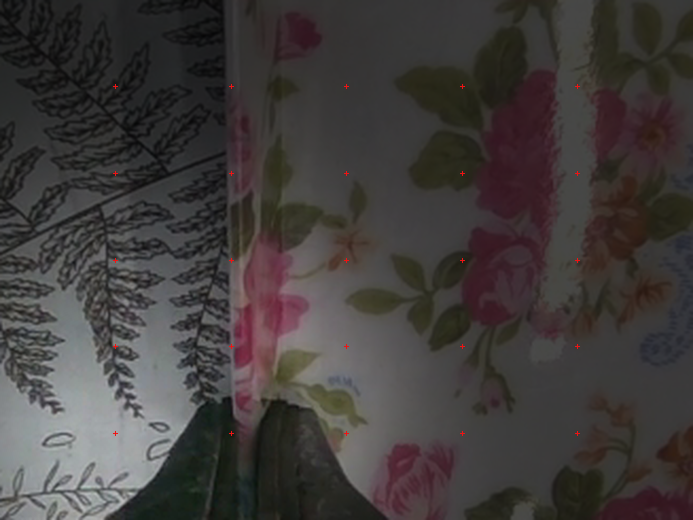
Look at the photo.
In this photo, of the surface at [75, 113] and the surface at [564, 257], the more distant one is the surface at [564, 257].
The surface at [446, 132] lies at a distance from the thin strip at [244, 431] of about 55 mm.
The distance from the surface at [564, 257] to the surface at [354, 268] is 37 mm.
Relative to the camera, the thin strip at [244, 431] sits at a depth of 125 mm.
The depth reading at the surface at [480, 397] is 161 mm.
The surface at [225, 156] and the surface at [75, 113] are 23 mm apart.
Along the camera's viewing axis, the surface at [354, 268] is 147 mm out.
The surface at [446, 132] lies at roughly 143 mm from the camera.
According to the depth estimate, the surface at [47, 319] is 137 mm from the camera.
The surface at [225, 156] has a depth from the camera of 138 mm.
